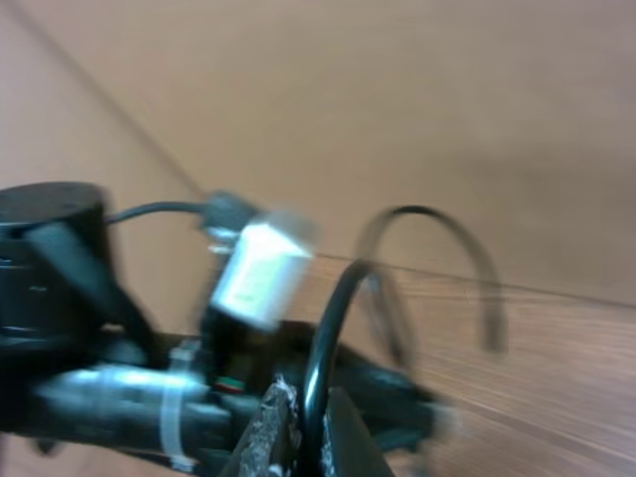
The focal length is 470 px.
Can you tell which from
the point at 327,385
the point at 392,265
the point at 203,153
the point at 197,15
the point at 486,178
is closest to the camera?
the point at 327,385

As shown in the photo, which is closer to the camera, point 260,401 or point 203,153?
point 260,401

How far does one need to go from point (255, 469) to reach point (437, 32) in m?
0.375

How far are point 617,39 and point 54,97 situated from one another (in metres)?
0.881

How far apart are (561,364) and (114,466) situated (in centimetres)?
79.4

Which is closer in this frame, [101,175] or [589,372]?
[589,372]

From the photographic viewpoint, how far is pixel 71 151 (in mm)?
882

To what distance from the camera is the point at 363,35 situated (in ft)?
1.340

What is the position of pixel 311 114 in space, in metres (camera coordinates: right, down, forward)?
(-0.007, -0.144, 0.548)

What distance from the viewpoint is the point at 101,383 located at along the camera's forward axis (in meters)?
0.209

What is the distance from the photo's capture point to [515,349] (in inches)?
22.21

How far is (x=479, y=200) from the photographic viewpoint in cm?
51.0

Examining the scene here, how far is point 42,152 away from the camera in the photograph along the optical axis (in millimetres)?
853

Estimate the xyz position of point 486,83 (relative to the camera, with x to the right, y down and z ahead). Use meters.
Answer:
(0.138, -0.127, 0.381)

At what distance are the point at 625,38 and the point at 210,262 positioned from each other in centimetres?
93.1

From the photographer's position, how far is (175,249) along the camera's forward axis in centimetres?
103.7

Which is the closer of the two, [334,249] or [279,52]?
[279,52]

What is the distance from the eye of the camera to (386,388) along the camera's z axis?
21.6 cm

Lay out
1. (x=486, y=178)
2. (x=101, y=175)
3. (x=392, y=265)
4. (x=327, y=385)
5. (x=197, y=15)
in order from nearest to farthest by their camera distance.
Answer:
(x=327, y=385) → (x=486, y=178) → (x=197, y=15) → (x=392, y=265) → (x=101, y=175)

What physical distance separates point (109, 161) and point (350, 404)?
958mm

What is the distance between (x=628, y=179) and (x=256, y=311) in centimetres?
34.9

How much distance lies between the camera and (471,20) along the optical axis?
0.343 meters

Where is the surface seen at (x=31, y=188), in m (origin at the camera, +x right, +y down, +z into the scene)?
(-0.134, -0.023, 0.217)
